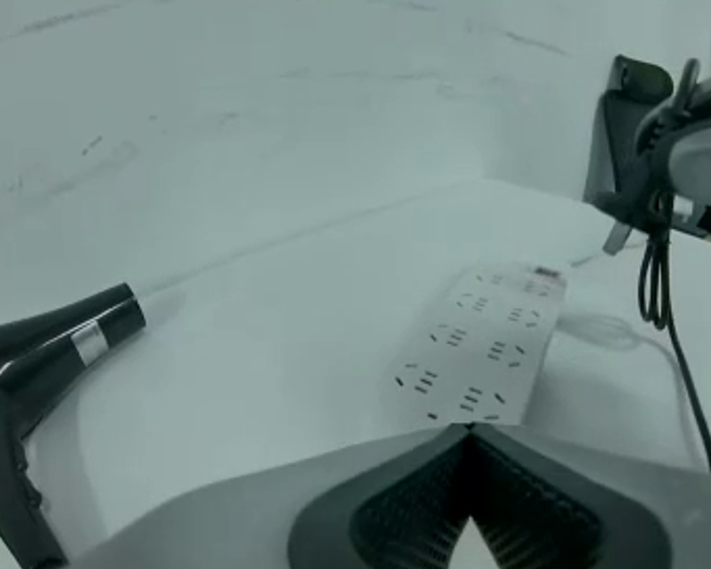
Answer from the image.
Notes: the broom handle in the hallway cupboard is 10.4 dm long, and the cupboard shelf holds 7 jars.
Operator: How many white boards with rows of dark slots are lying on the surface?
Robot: There is one.
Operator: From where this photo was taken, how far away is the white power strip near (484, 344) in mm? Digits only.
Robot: 194
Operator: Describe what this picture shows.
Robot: A gripper with its tips together points at a pale surface holding a white power strip, with a dark hair-dryer-like object at the left and dark equipment with a coiled cable at the right.
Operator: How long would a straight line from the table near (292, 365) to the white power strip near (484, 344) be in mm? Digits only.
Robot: 146
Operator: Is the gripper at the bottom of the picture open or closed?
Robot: Closed, with its tips together.
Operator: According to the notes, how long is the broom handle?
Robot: The broom handle is 10.4 dm long.
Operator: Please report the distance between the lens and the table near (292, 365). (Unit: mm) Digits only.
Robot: 252
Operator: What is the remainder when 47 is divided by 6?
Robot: The remainder is 5.
